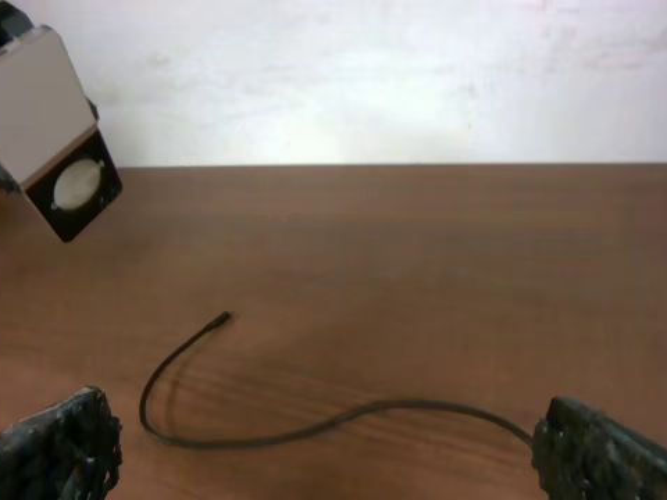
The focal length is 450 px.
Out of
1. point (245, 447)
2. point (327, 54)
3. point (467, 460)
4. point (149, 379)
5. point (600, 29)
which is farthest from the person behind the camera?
point (327, 54)

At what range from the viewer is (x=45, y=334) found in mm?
455

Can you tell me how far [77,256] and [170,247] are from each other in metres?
0.134

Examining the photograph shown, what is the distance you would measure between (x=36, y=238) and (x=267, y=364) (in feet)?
1.575

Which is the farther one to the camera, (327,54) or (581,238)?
(327,54)

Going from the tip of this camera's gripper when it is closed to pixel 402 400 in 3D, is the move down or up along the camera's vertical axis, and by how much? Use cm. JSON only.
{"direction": "down", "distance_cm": 7.2}

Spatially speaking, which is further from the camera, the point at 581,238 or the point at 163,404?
the point at 581,238

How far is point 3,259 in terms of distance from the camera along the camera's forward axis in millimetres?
611

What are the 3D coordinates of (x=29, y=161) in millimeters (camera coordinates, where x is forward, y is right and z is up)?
(292, -199, 58)

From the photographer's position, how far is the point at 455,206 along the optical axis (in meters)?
0.528

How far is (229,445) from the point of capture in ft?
1.029

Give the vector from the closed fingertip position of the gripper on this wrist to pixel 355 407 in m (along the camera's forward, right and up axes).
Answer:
(0.228, 0.016, -0.078)

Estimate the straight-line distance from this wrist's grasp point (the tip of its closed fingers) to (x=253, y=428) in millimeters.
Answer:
253

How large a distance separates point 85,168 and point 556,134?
51.6cm

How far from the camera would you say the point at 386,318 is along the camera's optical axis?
0.393 meters

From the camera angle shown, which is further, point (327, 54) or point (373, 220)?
point (327, 54)

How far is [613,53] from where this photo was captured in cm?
48.7

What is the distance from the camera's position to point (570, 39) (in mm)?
493

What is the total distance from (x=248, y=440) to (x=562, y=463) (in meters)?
0.266

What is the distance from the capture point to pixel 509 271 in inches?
16.42

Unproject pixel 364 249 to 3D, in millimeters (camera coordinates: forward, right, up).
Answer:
(486, 34, 1)

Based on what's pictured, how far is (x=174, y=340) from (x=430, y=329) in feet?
0.756

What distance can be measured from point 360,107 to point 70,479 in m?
0.590

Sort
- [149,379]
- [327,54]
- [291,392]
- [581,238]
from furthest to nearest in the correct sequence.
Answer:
[327,54], [581,238], [149,379], [291,392]

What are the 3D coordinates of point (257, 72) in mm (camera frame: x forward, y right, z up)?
(634, -107, 250)

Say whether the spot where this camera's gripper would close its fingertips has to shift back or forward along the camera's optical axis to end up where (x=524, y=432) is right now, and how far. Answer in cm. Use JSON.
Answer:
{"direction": "forward", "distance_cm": 19.0}

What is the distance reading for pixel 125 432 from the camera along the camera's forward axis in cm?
33.8
